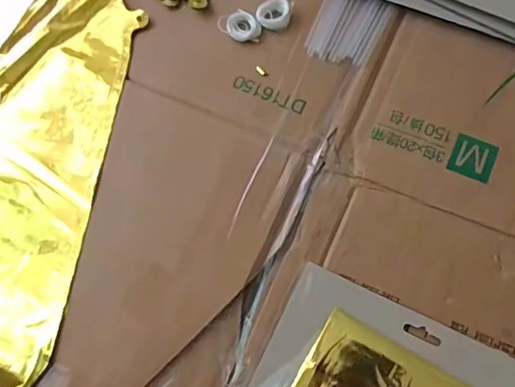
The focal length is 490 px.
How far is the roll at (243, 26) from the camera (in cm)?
41.5
